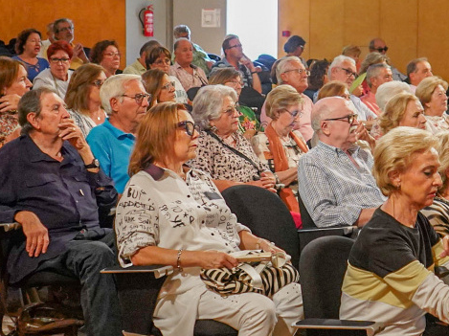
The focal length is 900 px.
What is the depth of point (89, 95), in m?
4.422
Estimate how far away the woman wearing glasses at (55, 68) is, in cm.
605.1
